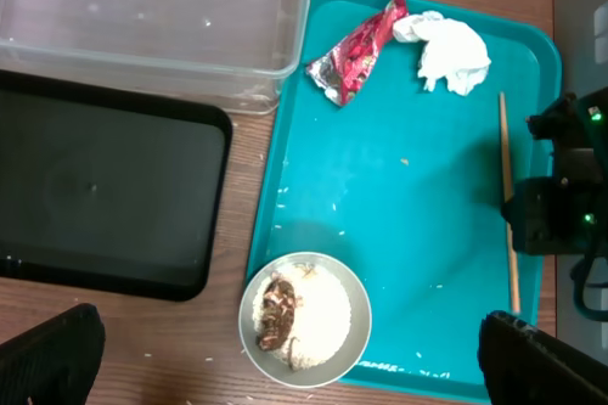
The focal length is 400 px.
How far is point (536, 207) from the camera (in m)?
0.321
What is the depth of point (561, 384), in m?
0.068
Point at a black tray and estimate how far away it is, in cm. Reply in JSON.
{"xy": [85, 180], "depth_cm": 39.2}
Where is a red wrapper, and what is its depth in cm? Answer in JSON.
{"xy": [355, 51], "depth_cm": 41.1}
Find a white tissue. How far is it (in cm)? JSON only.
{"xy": [451, 50], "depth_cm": 40.5}
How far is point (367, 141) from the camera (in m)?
0.424
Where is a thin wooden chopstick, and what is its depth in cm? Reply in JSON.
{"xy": [505, 162], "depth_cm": 43.7}
